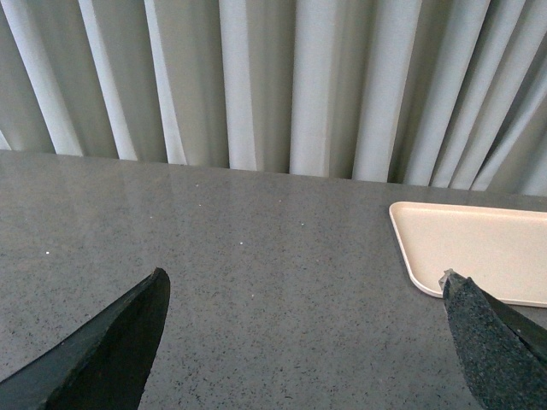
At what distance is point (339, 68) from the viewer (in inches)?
23.17

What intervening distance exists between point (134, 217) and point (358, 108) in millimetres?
449

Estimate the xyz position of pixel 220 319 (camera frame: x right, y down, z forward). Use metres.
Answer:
(-0.059, 0.121, 0.380)

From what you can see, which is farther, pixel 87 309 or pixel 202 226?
pixel 202 226

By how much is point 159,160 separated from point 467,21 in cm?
62.7

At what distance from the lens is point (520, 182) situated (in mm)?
682

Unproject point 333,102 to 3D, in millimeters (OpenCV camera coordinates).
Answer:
(109, -195, 612)

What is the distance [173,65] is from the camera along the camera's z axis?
599mm

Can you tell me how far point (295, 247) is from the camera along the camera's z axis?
1.628 feet

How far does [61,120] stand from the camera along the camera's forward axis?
712 millimetres

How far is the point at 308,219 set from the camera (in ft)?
1.84

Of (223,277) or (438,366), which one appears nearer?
(438,366)

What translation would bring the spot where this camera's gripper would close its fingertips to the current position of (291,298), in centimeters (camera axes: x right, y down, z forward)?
(1.4, 8.5, 30.8)

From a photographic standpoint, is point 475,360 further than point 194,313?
No

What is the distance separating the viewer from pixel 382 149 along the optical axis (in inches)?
25.71

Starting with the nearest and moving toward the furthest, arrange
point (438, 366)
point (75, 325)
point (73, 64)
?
point (438, 366) < point (75, 325) < point (73, 64)

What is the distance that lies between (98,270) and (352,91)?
51.2 cm

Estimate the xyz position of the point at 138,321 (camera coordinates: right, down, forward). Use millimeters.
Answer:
(-32, 26, 80)

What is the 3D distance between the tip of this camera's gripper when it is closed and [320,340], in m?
0.29

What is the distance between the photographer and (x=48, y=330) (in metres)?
0.36

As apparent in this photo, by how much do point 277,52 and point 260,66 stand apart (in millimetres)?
42

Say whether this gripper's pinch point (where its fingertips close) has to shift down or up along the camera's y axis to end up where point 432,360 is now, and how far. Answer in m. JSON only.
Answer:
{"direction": "down", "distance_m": 0.131}

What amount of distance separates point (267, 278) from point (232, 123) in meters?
0.35

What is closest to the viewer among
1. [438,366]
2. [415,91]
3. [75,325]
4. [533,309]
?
[438,366]

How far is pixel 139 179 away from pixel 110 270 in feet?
0.88

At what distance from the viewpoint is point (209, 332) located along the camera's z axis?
1.195ft

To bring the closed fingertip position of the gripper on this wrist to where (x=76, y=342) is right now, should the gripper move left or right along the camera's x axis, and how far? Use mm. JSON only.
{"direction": "left", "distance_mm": 49}
